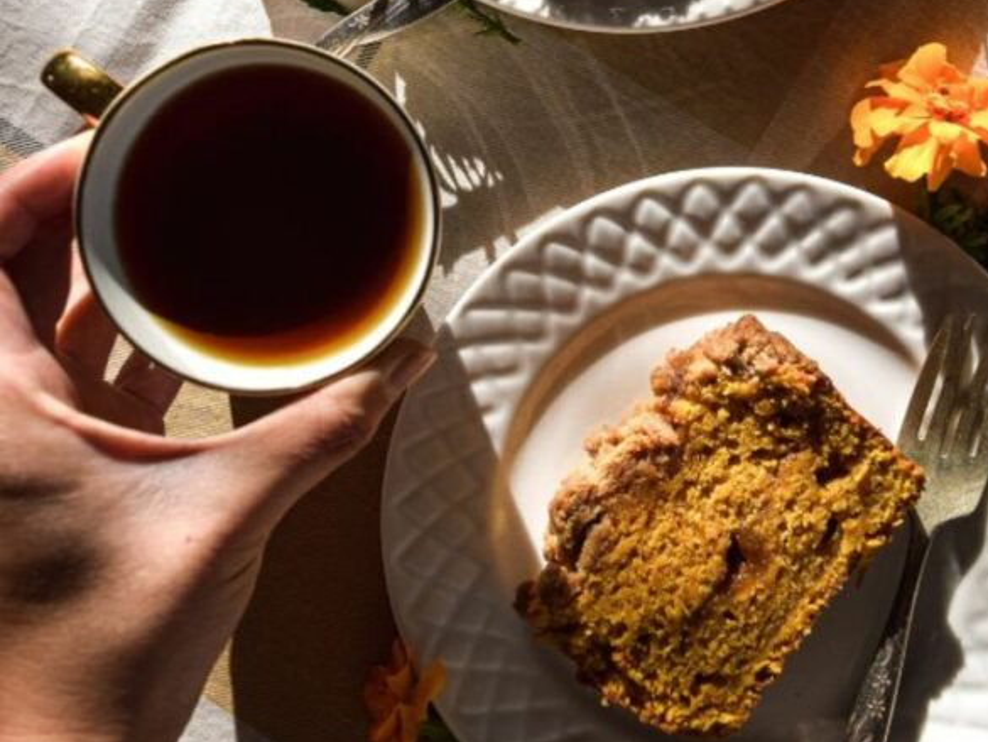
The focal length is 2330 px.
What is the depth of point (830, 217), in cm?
69.4
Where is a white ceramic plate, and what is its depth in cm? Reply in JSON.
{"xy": [590, 376], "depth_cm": 70.5}
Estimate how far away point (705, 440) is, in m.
0.683
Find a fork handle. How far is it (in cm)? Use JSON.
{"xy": [868, 724], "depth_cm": 68.1}
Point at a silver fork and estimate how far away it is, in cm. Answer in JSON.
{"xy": [948, 497], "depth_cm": 68.7}
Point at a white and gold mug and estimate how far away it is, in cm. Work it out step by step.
Pixel: (277, 227)
Endpoints: (43, 75), (412, 310)
Size in the image = √((412 - 43)² + (310 - 75)²) = 437 px
Actual size ≈ 12.1 cm
Depth = focal length · actual size / size in the image = 2330 · 12.1 / 437 = 64.5 cm
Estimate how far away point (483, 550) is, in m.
0.697
